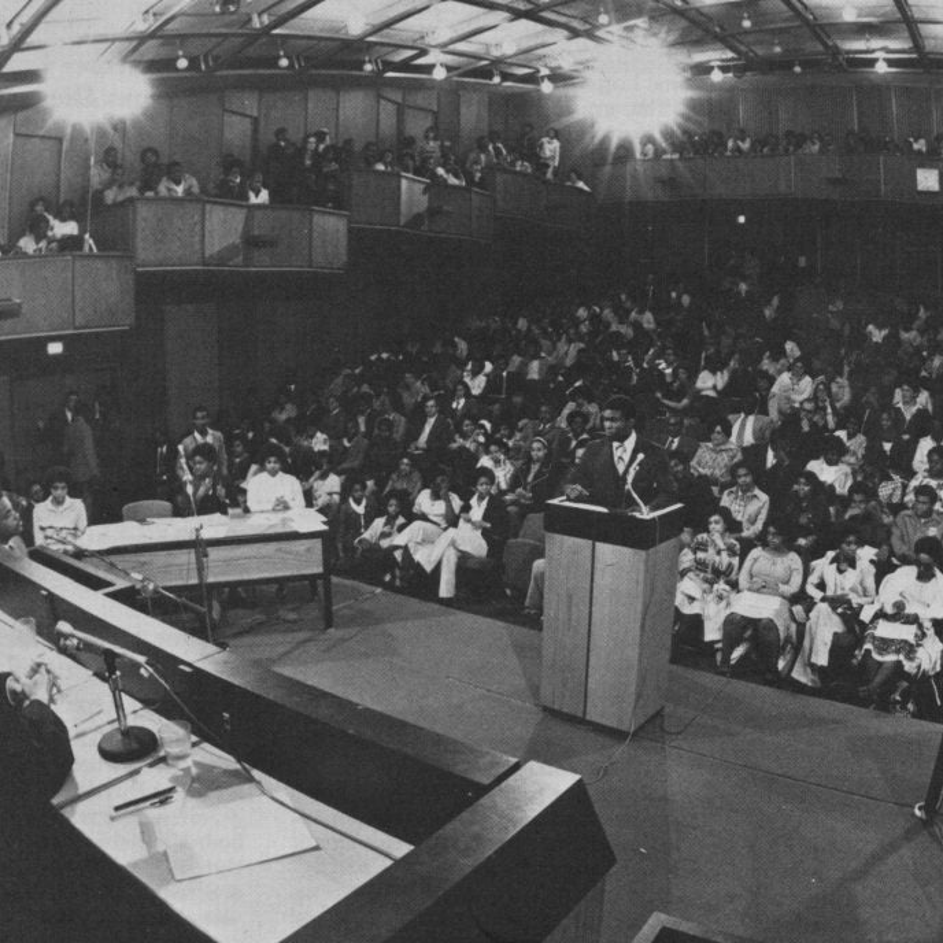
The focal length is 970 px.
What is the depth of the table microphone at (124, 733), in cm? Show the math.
Edges: (62, 619), (114, 764)
Real size across the view ≈ 38.7 cm
Apparent size = sqrt((114 - 62)^2 + (764 - 619)^2) = 154 px
Distance from the camera = focal length * real size / apparent size = 970 * 38.7 / 154 = 243.8 cm
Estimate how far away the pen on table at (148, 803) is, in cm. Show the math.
Edges: (112, 814), (177, 792)
Real size across the view ≈ 15.9 cm
Apparent size = sqrt((177 - 112)^2 + (814 - 792)^2) = 69 px
Distance from the camera = focal length * real size / apparent size = 970 * 15.9 / 69 = 223.5 cm
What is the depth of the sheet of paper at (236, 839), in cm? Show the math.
Edges: (164, 851), (304, 819)
Real size across the view ≈ 31.0 cm
Apparent size = sqrt((304 - 164)^2 + (851 - 819)^2) = 144 px
Distance from the camera = focal length * real size / apparent size = 970 * 31.0 / 144 = 208.8 cm
